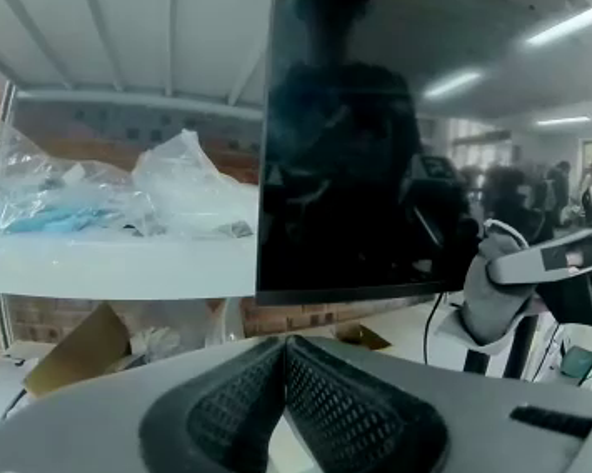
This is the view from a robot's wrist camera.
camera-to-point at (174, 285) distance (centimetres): 21.8
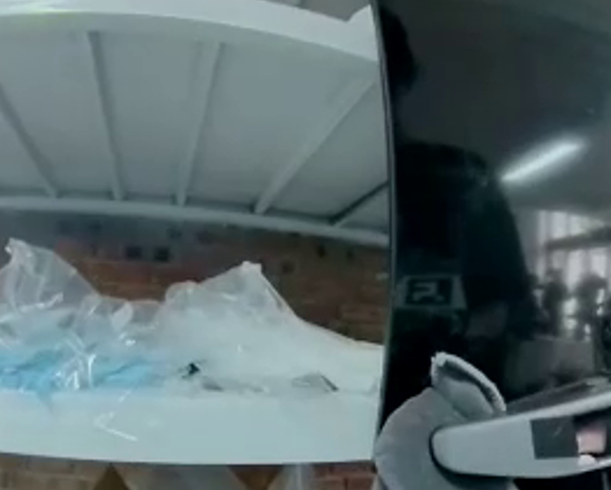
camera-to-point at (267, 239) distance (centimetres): 103.4
